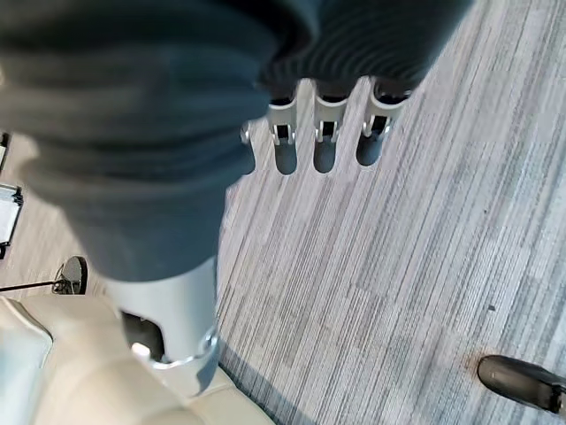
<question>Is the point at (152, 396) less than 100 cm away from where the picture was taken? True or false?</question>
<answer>True.</answer>
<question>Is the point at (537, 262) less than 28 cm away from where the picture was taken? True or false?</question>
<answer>False.</answer>
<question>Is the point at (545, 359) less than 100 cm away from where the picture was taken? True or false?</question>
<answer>True.</answer>
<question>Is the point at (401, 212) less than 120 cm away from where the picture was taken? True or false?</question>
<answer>True.</answer>
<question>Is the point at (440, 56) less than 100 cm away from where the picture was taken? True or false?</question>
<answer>True.</answer>
